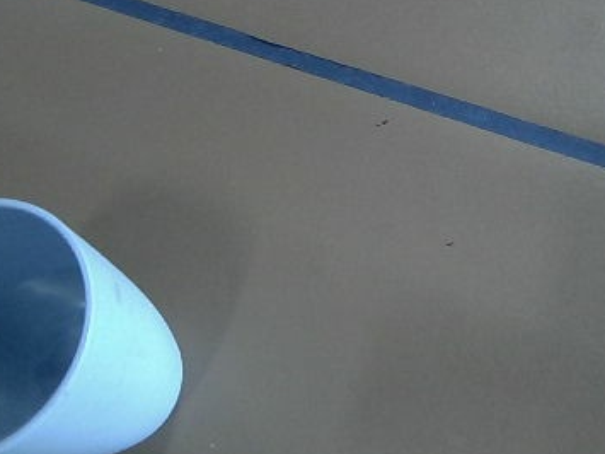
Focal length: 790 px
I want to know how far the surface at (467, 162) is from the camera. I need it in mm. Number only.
334
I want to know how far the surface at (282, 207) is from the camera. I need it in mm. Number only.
347
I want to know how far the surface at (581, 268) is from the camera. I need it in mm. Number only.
308
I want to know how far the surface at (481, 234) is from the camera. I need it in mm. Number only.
322
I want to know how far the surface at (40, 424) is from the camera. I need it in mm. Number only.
230
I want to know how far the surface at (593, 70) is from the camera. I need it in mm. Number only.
334
